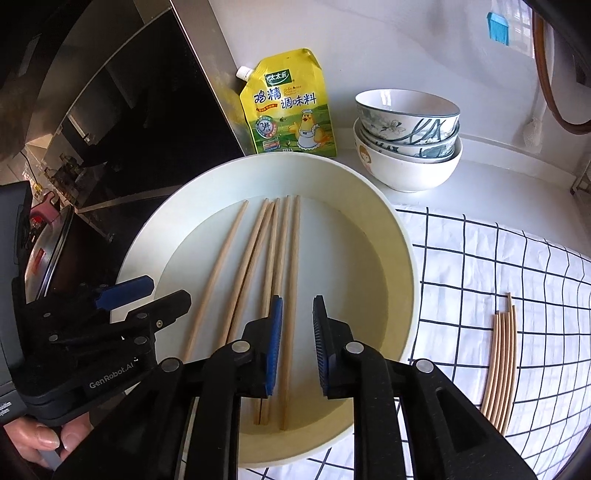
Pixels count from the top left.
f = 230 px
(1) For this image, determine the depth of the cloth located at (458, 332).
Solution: 169 millimeters
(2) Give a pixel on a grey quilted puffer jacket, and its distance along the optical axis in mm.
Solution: I don't see the grey quilted puffer jacket anywhere in the frame.
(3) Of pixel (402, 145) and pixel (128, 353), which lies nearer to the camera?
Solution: pixel (128, 353)
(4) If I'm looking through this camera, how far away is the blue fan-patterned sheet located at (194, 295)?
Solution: There isn't a blue fan-patterned sheet in this view.
